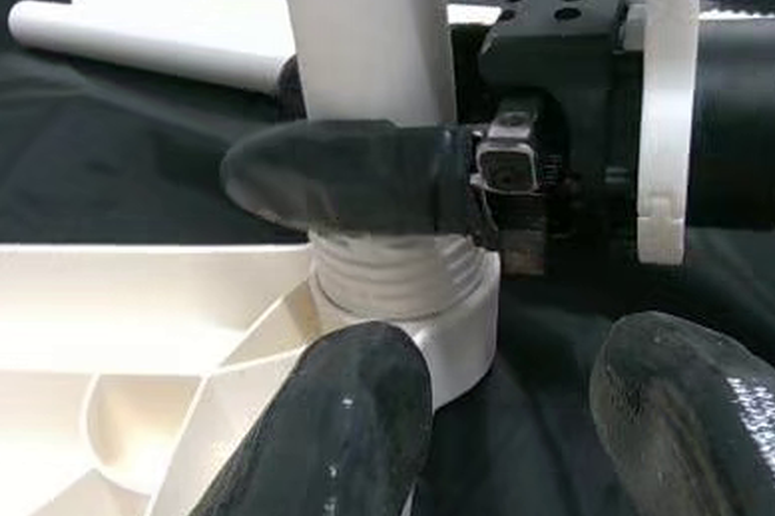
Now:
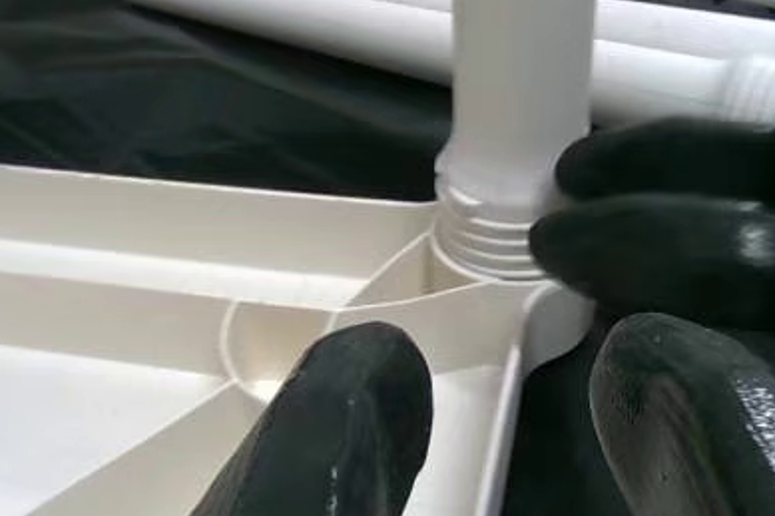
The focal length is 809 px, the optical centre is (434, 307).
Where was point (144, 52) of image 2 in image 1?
[33, 94]
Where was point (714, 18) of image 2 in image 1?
hidden
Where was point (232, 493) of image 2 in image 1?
on the gripper
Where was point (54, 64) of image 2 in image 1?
out of view
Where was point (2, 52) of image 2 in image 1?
out of view
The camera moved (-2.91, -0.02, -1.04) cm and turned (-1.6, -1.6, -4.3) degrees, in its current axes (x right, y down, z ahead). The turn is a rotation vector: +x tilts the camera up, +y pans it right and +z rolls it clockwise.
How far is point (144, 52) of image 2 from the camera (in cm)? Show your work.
Match in image 1: (33, 94)
Lens distortion: small
Corrected for the turn = (33, 94) rotated by (1.6, 1.6, 4.3) degrees = (75, 44)
Disparity in x = 75 − 144 = -69 px
Pixels from centre = 75 − 434 = -359 px
Depth = (focal length × move right − pixels from centre × move ahead) ÷ disparity = (809 × (-2.91) − (-359) × (-1.04)) ÷ (-69) = (-2354.19 − 373.36) ÷ (-69) = -2727.55 ÷ (-69) = 39.5 cm
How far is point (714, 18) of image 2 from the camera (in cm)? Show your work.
Match in image 1: hidden, so can't triangulate
Estimated depth ≈ 34.3 cm
